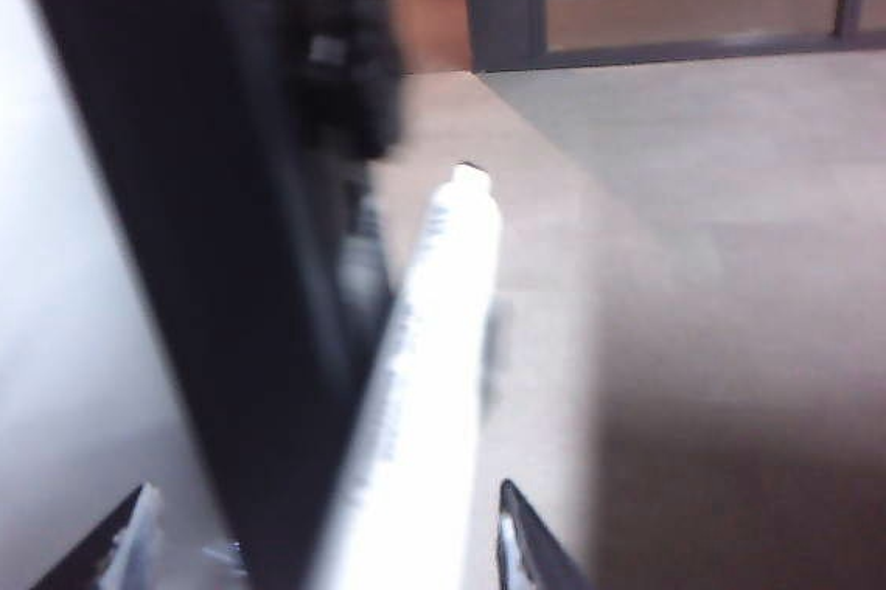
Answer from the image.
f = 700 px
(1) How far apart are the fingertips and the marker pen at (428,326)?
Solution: about 0.032 metres
